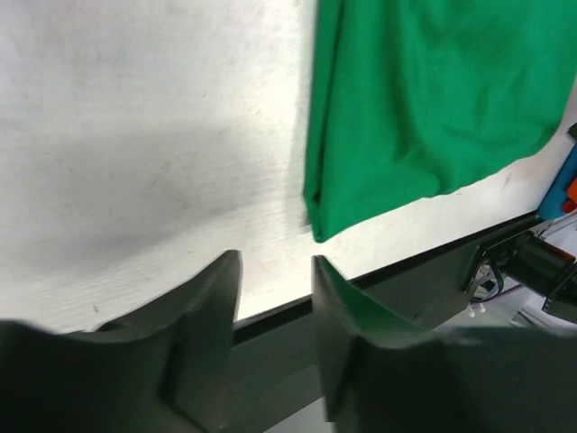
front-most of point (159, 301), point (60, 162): Point (159, 301)
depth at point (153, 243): 0.155 m
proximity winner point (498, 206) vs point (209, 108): Point (209, 108)
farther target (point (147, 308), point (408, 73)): Point (408, 73)
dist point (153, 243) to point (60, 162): 0.050 m
